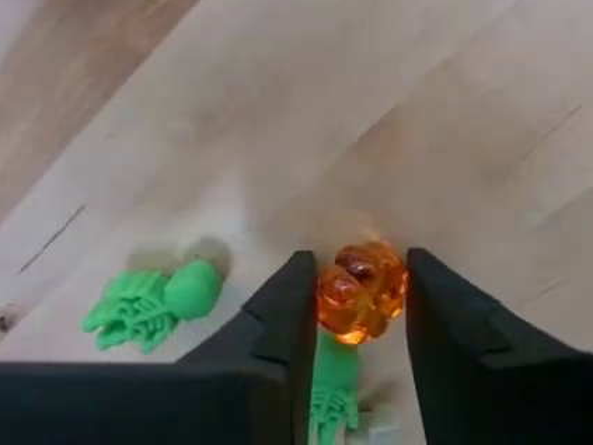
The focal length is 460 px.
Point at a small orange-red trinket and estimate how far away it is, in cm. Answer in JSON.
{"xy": [360, 295], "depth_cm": 9.8}
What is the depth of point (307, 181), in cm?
10.2
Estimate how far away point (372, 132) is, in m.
0.097
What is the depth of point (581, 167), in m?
0.098
